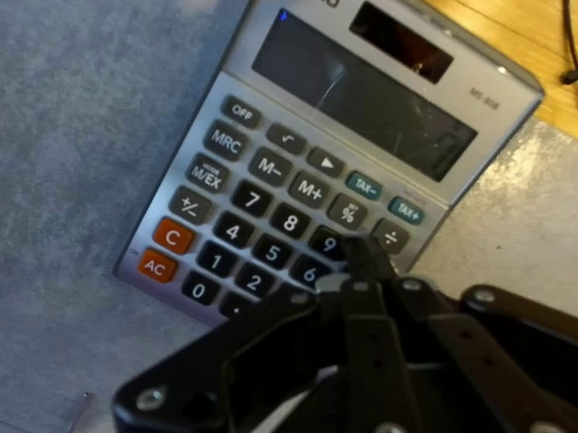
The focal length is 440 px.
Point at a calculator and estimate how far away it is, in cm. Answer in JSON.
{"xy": [286, 141], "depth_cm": 16.5}
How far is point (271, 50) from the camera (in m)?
0.16
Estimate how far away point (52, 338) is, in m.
0.20
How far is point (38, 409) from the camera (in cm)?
20.1
